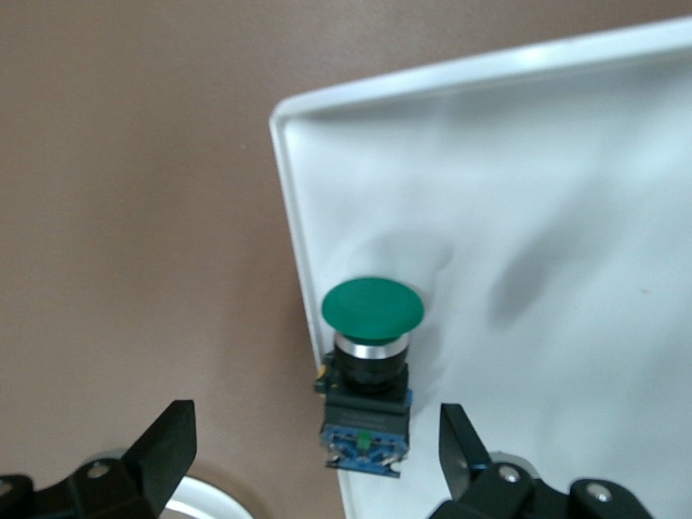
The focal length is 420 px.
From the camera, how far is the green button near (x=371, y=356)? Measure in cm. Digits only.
21.1

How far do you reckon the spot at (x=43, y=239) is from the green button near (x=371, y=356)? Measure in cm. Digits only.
24.0

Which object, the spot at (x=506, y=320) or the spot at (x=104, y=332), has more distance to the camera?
spot at (x=104, y=332)

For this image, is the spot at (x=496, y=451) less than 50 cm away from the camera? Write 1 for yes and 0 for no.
1

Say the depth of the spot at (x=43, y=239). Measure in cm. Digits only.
28.3

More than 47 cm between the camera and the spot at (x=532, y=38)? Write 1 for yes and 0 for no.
0

